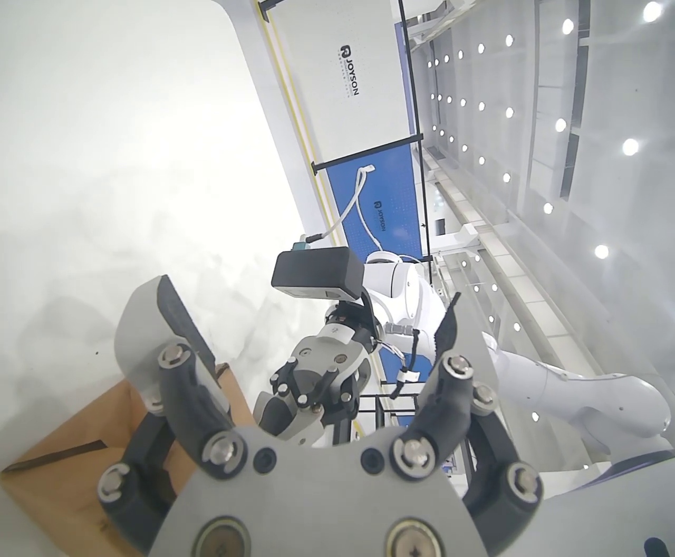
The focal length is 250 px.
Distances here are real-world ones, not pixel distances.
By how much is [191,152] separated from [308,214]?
7.492ft

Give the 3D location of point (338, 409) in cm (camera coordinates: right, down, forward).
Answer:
(1.3, 9.7, 19.2)

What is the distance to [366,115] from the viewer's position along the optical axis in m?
2.348

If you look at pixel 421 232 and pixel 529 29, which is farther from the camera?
pixel 529 29

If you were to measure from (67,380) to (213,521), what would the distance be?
0.138 m

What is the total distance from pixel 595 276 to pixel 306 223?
5074 mm

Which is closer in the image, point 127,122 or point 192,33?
point 127,122

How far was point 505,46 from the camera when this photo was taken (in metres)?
4.208

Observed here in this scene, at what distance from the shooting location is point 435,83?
5.626m

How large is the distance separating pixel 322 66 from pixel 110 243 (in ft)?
9.076

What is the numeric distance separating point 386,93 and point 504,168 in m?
4.592

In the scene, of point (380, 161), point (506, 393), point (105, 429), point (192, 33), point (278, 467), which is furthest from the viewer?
point (380, 161)

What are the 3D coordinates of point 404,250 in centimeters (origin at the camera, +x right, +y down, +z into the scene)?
(106.4, -41.8, 325.4)

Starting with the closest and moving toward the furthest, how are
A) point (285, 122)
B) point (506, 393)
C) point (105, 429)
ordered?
1. point (105, 429)
2. point (506, 393)
3. point (285, 122)

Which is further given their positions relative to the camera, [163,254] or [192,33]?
[192,33]

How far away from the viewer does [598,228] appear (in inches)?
146.70

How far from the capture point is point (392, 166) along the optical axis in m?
2.630

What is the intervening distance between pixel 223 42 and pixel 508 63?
6.542 m

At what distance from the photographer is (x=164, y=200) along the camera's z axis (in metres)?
0.202

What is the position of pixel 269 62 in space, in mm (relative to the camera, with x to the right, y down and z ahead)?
(-454, -1903, 2084)

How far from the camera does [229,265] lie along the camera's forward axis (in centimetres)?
27.3

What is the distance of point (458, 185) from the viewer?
6.223 meters

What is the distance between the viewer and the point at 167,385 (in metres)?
0.068
